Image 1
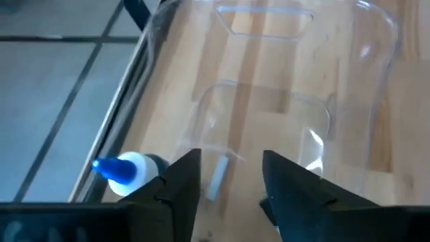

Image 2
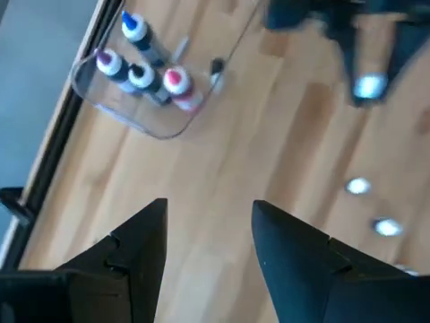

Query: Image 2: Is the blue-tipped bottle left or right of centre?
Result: Left.
